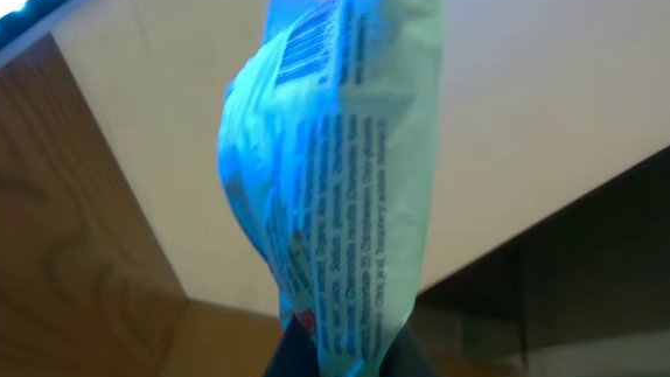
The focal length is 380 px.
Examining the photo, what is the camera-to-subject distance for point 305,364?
0.070 m

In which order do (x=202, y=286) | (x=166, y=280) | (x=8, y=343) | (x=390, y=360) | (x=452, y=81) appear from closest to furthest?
(x=390, y=360), (x=452, y=81), (x=8, y=343), (x=166, y=280), (x=202, y=286)

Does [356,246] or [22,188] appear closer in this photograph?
[356,246]

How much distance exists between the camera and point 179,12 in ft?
0.579

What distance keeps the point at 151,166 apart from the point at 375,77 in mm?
292

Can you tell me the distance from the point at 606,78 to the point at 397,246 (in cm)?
16.7

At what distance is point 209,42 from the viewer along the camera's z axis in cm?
18.9

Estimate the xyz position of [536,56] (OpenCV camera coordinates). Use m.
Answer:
(0.091, -0.060, 0.170)

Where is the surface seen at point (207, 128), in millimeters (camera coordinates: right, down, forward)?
(-85, -40, 254)

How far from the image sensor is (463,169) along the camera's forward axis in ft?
0.827

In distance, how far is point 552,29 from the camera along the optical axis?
158mm

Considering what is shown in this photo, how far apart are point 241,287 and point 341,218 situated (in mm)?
619

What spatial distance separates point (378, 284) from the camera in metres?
0.070

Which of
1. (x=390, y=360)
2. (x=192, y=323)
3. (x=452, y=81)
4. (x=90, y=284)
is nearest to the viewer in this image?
(x=390, y=360)

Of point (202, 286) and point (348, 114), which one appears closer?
point (348, 114)

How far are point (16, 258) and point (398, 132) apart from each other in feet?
0.881

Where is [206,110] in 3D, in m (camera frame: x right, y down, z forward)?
(-0.080, -0.048, 0.236)

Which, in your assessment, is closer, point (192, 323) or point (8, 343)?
point (8, 343)

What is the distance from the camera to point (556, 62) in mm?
171

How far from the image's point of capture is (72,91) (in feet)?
0.793

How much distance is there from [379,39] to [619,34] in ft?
0.468

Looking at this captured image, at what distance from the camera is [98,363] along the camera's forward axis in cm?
40.6

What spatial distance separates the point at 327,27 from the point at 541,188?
0.233 meters
